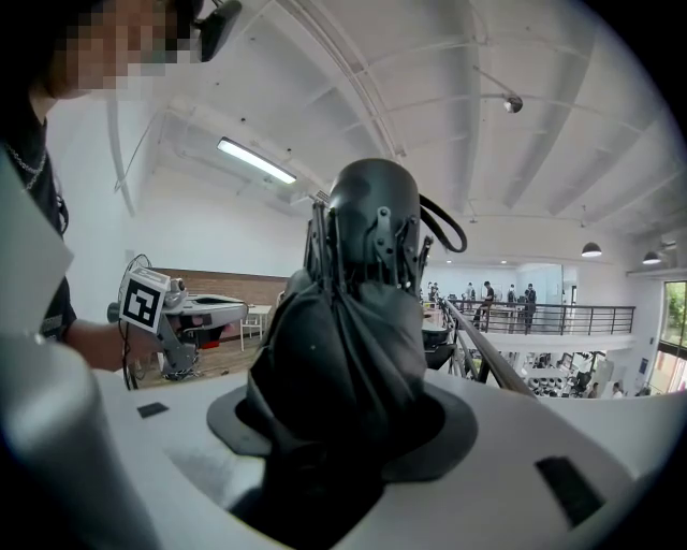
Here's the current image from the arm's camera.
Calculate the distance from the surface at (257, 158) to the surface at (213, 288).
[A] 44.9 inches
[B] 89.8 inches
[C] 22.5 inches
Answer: [B]
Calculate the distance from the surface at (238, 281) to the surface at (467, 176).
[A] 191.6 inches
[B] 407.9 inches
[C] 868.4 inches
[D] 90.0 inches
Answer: [A]
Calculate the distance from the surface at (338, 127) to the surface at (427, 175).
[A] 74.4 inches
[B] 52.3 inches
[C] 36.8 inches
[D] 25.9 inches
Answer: [A]
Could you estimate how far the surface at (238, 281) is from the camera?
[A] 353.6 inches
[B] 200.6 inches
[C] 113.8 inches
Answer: [C]
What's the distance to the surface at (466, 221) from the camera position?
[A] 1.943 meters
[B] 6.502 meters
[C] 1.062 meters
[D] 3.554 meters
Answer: [D]
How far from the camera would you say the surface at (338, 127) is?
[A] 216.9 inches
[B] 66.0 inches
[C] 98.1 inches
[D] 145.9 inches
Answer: [B]
